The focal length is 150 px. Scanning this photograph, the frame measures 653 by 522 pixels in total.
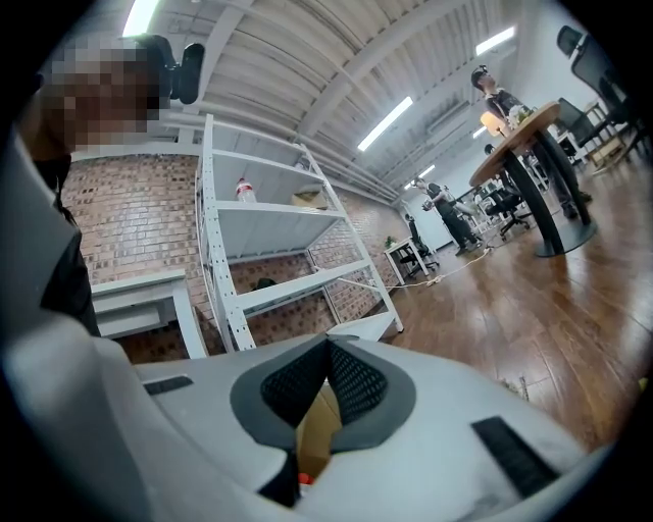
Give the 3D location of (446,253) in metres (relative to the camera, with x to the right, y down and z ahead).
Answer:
(3.164, -0.105, 3.540)

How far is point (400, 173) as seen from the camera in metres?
4.117

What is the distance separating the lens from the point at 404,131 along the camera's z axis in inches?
102.52

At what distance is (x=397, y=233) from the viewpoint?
4.166m

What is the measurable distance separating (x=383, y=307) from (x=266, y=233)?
5.769 feet

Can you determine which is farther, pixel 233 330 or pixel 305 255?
pixel 305 255

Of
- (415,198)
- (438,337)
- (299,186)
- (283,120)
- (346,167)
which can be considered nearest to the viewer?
(438,337)

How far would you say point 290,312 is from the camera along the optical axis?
121.7 centimetres

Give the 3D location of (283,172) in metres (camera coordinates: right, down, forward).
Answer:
(-0.333, -0.625, 1.030)

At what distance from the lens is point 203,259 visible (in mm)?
848

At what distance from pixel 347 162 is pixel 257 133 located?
2251 mm

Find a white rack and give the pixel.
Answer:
(255, 236)

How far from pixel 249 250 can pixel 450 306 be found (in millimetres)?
1537

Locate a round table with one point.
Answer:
[532, 122]

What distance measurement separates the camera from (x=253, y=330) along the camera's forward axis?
972 mm

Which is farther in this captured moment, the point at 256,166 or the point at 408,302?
the point at 408,302

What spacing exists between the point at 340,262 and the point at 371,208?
2.485 m

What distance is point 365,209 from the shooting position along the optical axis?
346.5cm

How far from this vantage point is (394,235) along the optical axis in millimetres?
3930
